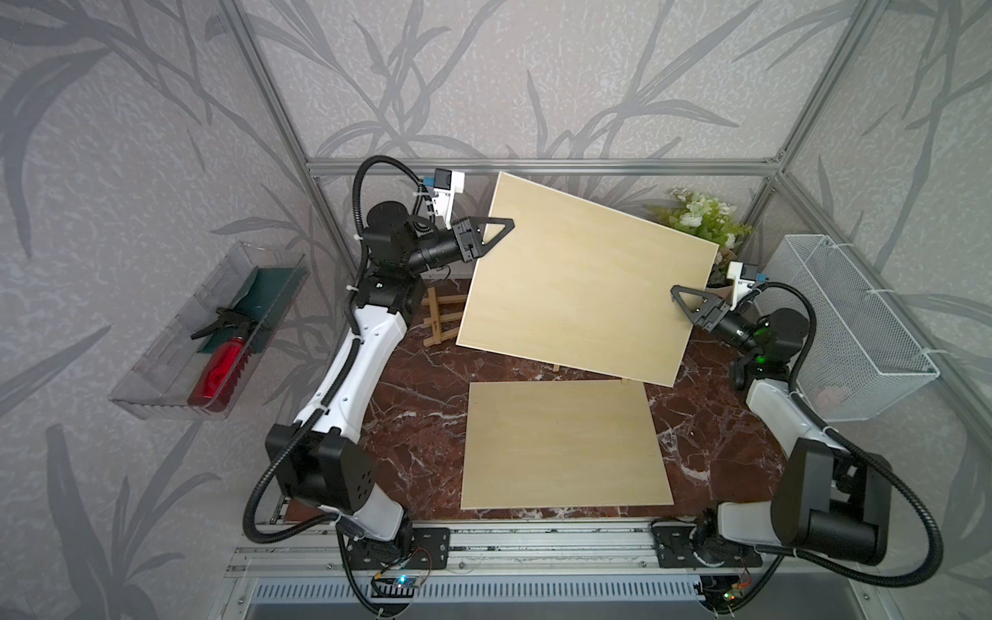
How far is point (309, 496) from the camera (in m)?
0.454
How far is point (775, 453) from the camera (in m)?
0.876
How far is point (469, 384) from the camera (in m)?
0.982
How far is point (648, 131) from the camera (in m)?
0.921
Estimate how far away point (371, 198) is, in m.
1.049
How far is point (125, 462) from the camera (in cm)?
55.2
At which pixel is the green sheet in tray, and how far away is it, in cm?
(271, 297), 68.7 cm
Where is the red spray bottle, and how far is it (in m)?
(214, 385), 0.570 m
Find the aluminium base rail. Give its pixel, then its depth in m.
(261, 571), 0.737 m
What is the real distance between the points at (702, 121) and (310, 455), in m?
1.026
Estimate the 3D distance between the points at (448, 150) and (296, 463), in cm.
77.0
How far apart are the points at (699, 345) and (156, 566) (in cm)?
120.3
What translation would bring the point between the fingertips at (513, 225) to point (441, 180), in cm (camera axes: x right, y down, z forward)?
-11.0, -5.8, -5.0
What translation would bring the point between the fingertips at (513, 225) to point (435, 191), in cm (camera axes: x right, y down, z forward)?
-12.0, -4.1, -4.8
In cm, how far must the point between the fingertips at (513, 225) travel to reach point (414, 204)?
16.1
